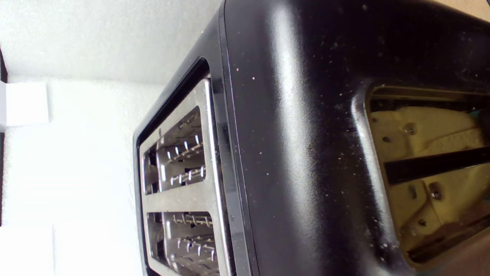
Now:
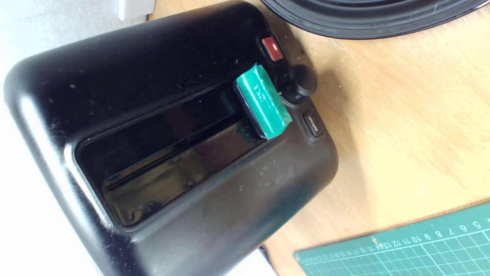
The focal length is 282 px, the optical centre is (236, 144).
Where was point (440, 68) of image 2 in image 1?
out of view
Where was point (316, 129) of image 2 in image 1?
out of view
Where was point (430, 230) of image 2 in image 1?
out of view
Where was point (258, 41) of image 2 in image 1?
out of view
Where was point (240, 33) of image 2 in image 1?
out of view
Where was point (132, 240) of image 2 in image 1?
out of view
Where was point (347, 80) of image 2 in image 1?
out of view
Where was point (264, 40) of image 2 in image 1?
out of view
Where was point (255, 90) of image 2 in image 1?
out of view
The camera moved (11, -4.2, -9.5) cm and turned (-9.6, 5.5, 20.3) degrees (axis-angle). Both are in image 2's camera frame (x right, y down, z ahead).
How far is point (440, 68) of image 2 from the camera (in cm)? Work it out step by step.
In image 1: out of view, so can't triangulate
Depth ≈ 22.7 cm
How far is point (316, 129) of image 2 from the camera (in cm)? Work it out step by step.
In image 1: out of view, so can't triangulate
Depth ≈ 28.8 cm
